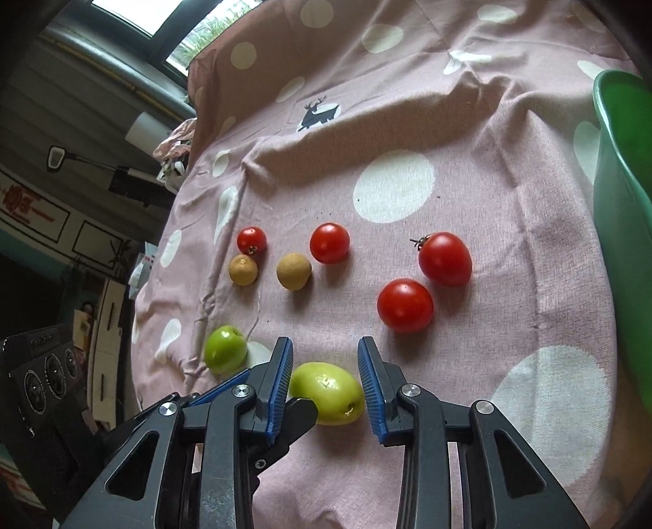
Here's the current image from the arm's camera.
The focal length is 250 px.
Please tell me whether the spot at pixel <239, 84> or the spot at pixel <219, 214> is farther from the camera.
It would be the spot at pixel <239, 84>.

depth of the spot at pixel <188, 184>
0.44 m from the camera.

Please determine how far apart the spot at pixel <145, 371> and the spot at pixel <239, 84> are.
Looks like 0.59 m.

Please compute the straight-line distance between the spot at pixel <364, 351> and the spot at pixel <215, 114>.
About 0.63 m.

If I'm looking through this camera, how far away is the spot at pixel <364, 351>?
Around 0.11 m.

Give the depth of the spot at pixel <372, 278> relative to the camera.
The depth is 0.16 m.

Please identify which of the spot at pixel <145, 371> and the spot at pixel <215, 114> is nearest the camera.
Should be the spot at pixel <145, 371>.

